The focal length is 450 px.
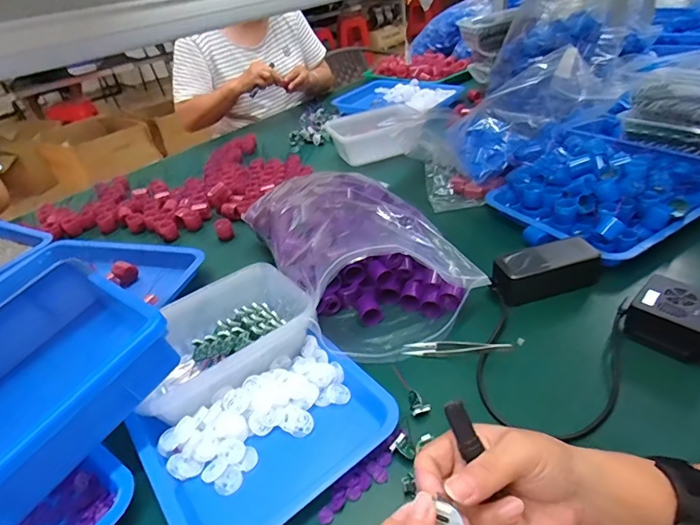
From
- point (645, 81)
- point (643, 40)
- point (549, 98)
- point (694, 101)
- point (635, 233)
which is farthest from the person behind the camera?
point (643, 40)

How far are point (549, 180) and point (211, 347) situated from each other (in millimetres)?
572

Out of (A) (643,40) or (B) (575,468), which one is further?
(A) (643,40)

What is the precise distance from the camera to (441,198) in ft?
2.812

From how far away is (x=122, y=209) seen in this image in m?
0.928

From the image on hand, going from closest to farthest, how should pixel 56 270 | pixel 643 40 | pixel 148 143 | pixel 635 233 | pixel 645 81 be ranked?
1. pixel 56 270
2. pixel 635 233
3. pixel 645 81
4. pixel 643 40
5. pixel 148 143

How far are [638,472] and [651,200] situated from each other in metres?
0.494

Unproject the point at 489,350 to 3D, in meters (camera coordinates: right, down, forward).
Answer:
(0.163, 0.103, 0.518)

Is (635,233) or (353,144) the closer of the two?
(635,233)

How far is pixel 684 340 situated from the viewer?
0.488 metres

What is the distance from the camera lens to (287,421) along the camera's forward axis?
1.553ft

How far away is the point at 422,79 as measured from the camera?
1473 millimetres

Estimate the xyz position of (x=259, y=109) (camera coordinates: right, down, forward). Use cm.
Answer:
(-29.3, -49.5, 146.1)

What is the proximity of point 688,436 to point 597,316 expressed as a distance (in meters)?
0.177

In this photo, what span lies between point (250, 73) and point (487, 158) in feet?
2.545

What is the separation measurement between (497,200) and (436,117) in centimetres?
36.2

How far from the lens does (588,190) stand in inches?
26.41

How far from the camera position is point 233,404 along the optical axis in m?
0.481

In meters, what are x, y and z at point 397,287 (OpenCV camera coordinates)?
(0.064, 0.034, 0.608)

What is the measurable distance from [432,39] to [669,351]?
1574mm

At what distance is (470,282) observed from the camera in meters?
0.546

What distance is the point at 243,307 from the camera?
0.588 m

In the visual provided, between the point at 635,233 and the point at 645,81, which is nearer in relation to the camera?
the point at 635,233
